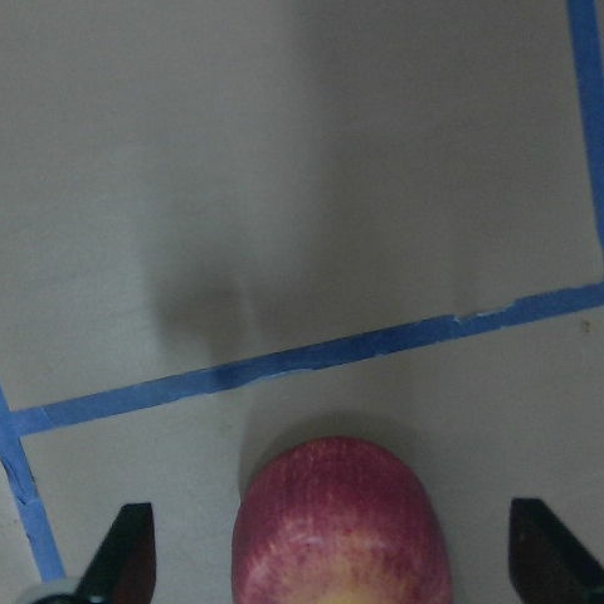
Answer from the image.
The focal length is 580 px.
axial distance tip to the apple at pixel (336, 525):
0.5 in.
